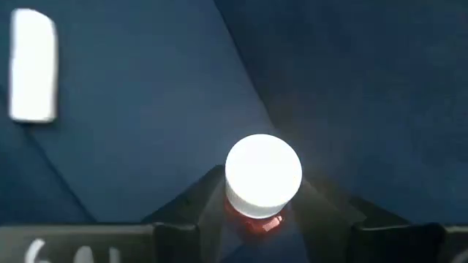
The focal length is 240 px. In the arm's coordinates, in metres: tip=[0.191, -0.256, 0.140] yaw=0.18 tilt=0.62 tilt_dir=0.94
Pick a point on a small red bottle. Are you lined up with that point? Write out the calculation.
Small red bottle: pixel (261, 179)
Where the gripper would land, going straight down: (182, 159)
Offset right in the picture ≈ -0.012 m (measured in the arm's xy plane; from this camera angle, the point appears right of the landing spot)
Offset up in the picture ≈ 0.001 m
Picture right, in the arm's axes = (cos(yaw), sin(yaw)) = (cos(0.18), sin(0.18)) = (0.984, 0.179)
Picture up, in the arm's axes = (-sin(yaw), cos(yaw)) = (-0.179, 0.984)
Move = offset right × picture right + offset up × picture up = -0.012 × (0.984, 0.179) + 0.001 × (-0.179, 0.984) = (-0.012, -0.001) m
Goal = tip + move = (0.191, -0.256) + (-0.012, -0.001) = (0.179, -0.257) m
Distance to move = √((-0.012)² + (-0.001)²) = 0.012 m
Lined up (within 0.02 m)? 0.012 < 0.02, so yes
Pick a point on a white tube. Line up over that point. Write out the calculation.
White tube: pixel (33, 66)
Where the gripper would land, going straight down: (182, 159)
Offset right in the picture ≈ -0.113 m
Offset up in the picture ≈ 0.069 m
Picture right, in the arm's axes = (cos(yaw), sin(yaw)) = (cos(0.18), sin(0.18)) = (0.984, 0.179)
Picture up, in the arm's axes = (-sin(yaw), cos(yaw)) = (-0.179, 0.984)
Move = offset right × picture right + offset up × picture up = -0.113 × (0.984, 0.179) + 0.069 × (-0.179, 0.984) = (-0.124, 0.048) m
Goal = tip + move = (0.191, -0.256) + (-0.124, 0.048) = (0.067, -0.208) m
Distance to move = √((-0.124)² + 0.048²) = 0.133 m
Already lined up (within 0.02 m)? 0.133 ≥ 0.02, so no
